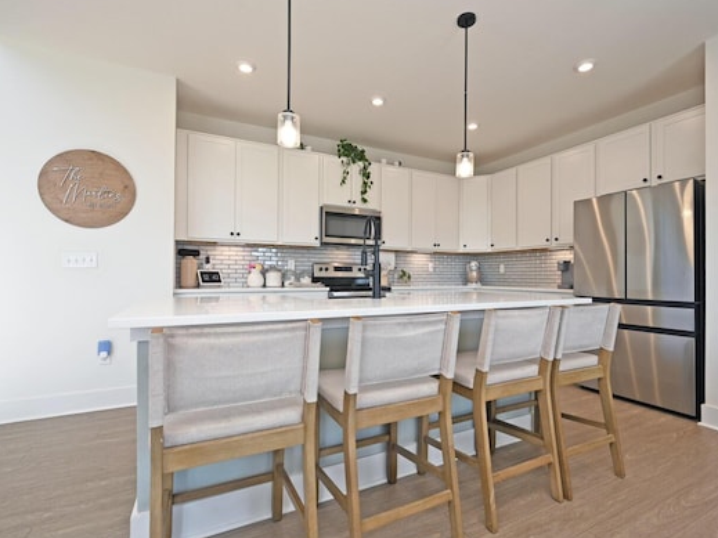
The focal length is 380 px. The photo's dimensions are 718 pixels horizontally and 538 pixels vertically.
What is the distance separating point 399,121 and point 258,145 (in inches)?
58.3

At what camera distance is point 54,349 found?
2.90m

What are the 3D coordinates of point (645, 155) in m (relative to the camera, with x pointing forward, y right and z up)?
(3.25, 2.53, 1.00)

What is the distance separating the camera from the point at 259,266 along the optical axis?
13.1 feet

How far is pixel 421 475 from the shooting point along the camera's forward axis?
1962mm

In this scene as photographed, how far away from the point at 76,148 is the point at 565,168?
4.45 metres

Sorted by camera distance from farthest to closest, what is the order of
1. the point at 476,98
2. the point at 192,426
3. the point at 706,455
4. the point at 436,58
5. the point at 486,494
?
the point at 476,98 → the point at 436,58 → the point at 706,455 → the point at 486,494 → the point at 192,426

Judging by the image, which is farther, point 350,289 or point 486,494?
point 350,289

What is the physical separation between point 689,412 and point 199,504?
3.26m

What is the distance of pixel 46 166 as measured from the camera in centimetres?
288

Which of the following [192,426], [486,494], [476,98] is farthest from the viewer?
[476,98]

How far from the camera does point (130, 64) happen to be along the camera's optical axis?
3.03 metres

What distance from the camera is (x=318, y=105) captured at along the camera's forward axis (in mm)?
3648

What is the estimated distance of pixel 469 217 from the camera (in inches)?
196

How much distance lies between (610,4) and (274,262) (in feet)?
11.6

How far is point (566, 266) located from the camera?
13.7 ft

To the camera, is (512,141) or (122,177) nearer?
(122,177)

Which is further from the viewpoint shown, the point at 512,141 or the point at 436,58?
the point at 512,141

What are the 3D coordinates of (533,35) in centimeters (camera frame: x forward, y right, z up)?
(249, 117, 156)

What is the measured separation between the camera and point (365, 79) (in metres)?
3.16

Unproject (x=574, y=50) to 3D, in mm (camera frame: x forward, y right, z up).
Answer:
(2662, 1547, 1561)

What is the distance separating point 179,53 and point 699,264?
13.5 feet

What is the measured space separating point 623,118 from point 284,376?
14.0 feet
